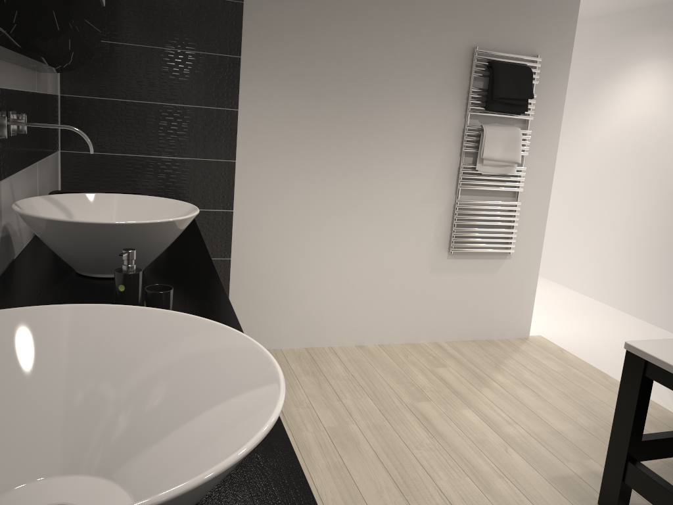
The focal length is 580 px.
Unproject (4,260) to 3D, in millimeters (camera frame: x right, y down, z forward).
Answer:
(-1045, 84, 1832)

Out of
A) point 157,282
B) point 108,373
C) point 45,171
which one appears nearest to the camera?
point 108,373

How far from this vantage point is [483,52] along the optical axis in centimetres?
352

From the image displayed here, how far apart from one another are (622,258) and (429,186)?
2.37 m

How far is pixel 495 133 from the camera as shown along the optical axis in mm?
3617

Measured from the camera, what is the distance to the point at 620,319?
15.7 feet

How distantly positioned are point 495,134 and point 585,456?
6.24 feet

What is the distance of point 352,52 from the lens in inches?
131

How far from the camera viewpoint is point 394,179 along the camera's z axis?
3563mm

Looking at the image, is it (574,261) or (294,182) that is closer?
(294,182)

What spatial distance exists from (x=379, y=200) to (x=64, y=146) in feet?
5.80

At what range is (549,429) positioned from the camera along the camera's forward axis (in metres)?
2.85

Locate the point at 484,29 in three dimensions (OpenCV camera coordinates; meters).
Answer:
(0.90, -1.24, 3.54)

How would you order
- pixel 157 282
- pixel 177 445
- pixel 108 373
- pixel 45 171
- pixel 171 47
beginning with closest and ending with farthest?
pixel 177 445
pixel 108 373
pixel 157 282
pixel 45 171
pixel 171 47

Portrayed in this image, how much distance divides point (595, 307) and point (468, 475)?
125 inches

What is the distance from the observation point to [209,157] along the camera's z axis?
3196mm

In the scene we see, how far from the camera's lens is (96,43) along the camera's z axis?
2.20 metres

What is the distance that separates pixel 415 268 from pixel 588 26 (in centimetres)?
331

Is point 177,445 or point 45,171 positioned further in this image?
point 45,171

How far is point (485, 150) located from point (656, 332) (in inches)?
87.0

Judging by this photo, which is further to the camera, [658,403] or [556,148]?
[556,148]

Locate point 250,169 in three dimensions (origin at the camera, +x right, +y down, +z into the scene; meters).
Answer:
(-0.49, -0.36, 3.28)

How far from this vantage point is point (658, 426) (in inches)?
117
